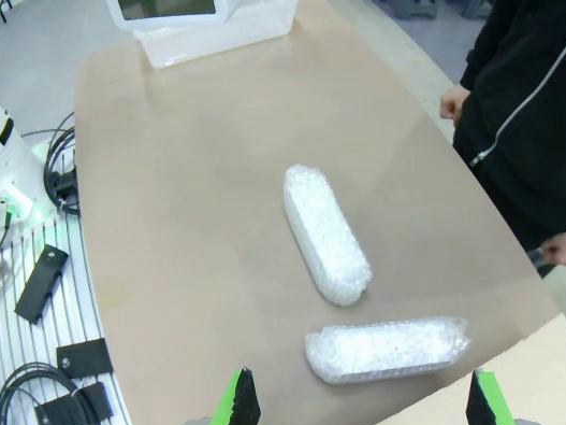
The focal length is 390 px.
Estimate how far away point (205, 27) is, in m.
0.576
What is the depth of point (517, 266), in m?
0.544
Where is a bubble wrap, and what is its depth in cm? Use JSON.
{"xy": [337, 264], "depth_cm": 42.9}
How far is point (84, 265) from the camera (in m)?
0.612
